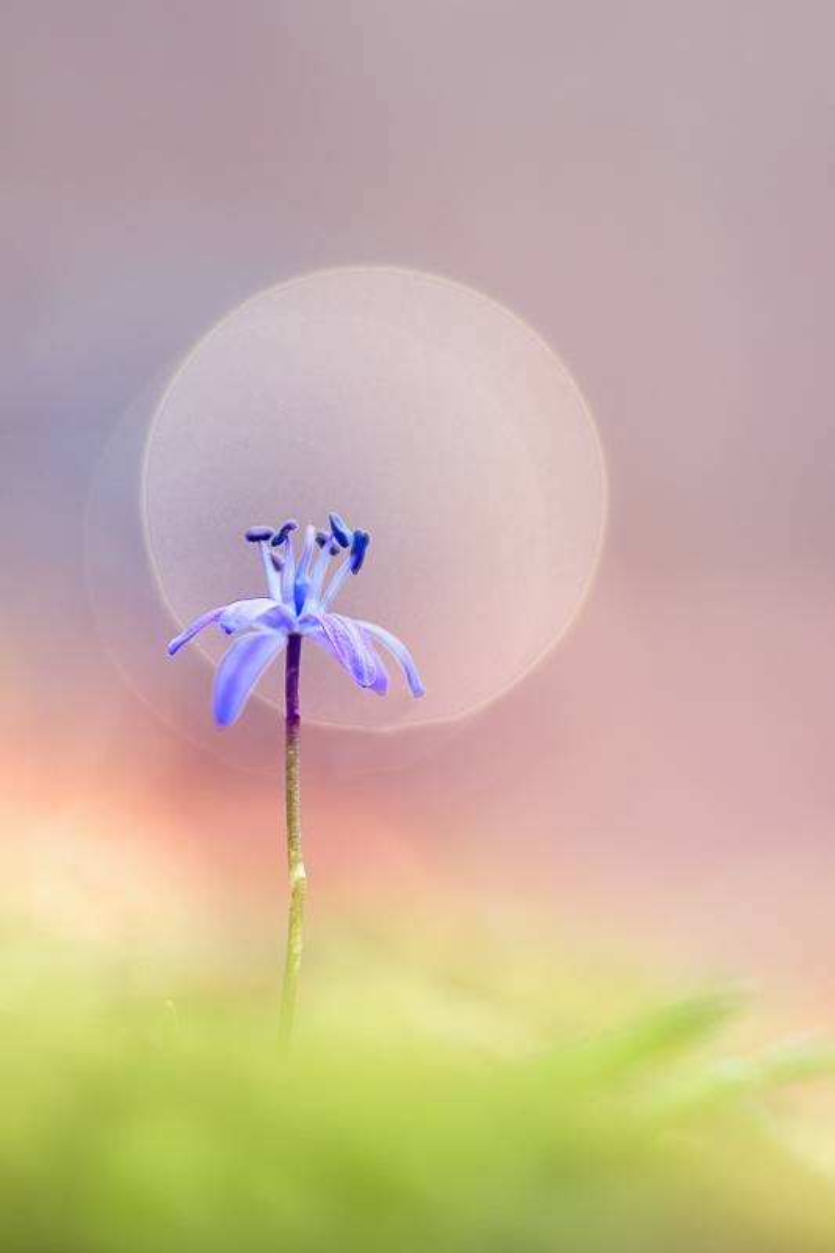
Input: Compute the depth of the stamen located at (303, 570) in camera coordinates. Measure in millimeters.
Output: 84 mm
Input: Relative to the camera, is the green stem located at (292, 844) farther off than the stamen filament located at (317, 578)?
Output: no
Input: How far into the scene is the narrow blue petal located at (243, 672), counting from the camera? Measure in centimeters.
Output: 6.5 cm
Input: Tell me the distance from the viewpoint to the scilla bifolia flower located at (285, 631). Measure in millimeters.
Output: 69 mm
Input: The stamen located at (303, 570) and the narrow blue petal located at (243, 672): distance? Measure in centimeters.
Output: 2.1 cm
